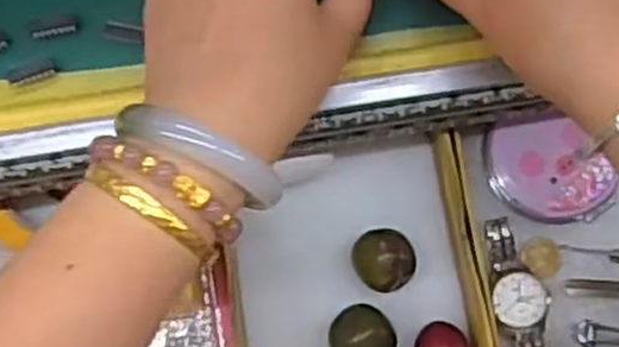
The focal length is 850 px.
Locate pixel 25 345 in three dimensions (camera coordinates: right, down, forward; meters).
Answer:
(-0.085, 0.051, 0.259)

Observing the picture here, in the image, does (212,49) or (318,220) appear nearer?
(212,49)

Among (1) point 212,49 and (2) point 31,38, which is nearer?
(1) point 212,49

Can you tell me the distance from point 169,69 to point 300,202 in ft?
0.497

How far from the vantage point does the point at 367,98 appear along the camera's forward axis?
36.0 cm

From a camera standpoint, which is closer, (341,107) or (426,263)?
(341,107)

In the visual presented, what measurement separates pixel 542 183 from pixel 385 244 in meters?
0.087

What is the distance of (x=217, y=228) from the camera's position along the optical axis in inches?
11.25

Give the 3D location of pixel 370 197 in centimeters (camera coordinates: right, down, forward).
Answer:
(3.1, 1.2, 43.7)

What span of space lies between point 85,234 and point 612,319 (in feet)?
0.907

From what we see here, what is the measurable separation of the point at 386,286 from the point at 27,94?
0.182 m

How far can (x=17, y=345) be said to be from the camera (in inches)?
10.21

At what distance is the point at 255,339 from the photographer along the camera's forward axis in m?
0.422

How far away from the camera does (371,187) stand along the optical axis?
1.438 ft

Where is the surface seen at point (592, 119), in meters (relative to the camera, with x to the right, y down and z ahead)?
(0.099, -0.019, 0.295)

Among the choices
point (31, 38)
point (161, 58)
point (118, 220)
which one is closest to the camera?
point (118, 220)

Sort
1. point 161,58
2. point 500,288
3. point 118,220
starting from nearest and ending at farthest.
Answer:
point 118,220, point 161,58, point 500,288

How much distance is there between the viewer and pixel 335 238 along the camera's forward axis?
0.432 metres

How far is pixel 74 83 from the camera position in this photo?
351 mm

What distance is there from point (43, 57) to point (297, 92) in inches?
4.66

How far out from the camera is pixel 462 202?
0.415 metres

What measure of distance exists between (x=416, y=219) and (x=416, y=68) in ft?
0.340

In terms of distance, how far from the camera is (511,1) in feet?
0.985
